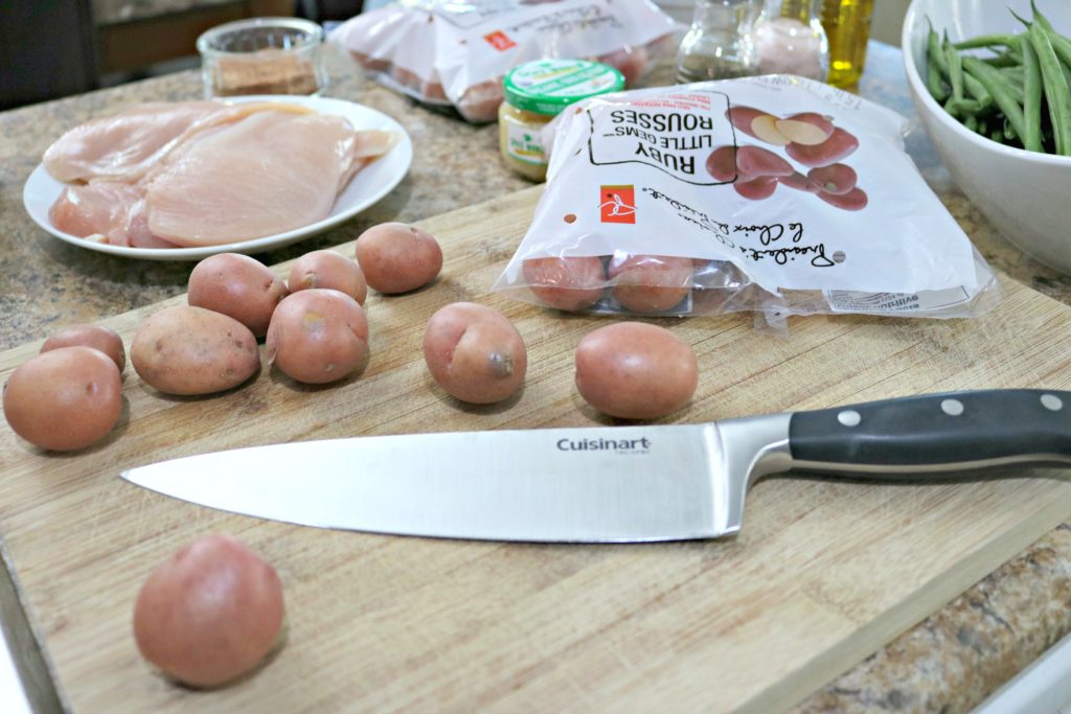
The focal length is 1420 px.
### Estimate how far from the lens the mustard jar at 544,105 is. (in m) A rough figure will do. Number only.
0.82

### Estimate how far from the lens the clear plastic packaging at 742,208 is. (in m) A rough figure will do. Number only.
0.73

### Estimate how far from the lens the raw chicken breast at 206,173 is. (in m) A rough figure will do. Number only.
0.77

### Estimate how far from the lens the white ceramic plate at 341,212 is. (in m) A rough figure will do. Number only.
0.79

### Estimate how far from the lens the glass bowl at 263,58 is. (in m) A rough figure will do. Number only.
0.94

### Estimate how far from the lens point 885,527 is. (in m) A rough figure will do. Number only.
0.60

